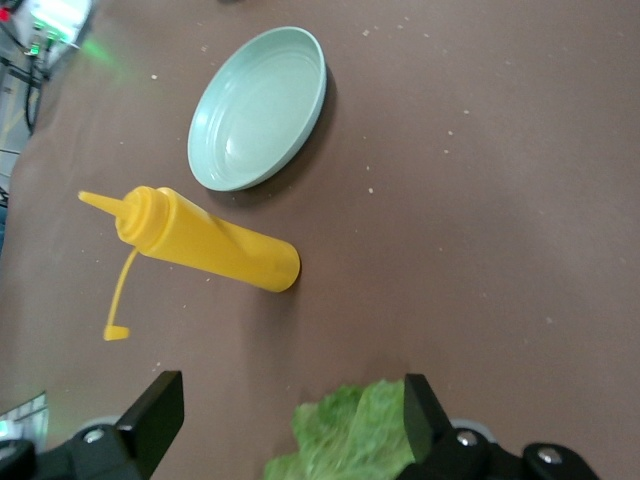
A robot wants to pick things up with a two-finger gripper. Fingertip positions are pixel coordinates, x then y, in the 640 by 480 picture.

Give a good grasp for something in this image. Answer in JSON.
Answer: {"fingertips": [[289, 100], [351, 68]]}

